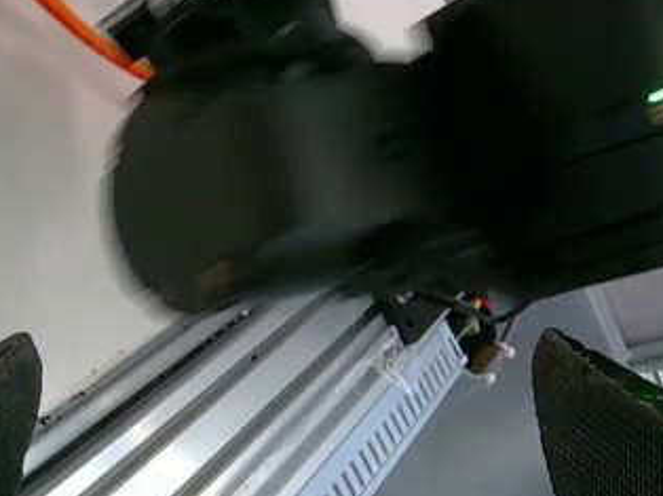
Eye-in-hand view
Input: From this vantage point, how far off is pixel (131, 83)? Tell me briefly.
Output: About 17.4 inches from the camera.
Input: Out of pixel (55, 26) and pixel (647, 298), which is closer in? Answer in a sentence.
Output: Pixel (55, 26) is nearer the lens.
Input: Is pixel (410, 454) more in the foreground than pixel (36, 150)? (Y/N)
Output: N
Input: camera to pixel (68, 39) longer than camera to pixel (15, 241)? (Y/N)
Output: Y
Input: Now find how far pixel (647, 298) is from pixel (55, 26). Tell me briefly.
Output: Roughly 27.6 inches.
